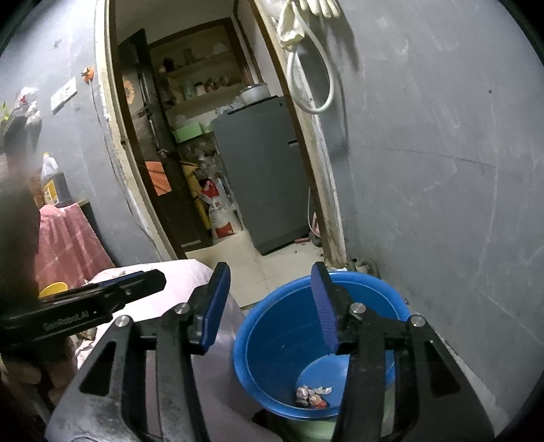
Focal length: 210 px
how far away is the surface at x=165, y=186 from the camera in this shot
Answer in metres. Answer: 1.456 metres
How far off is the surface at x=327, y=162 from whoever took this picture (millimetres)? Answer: 773 millimetres
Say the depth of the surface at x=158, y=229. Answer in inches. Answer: 29.7 inches
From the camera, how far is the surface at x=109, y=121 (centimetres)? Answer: 56.6 centimetres
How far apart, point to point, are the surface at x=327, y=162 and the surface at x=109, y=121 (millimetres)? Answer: 874 millimetres
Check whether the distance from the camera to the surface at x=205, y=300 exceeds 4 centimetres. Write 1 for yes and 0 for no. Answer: 1
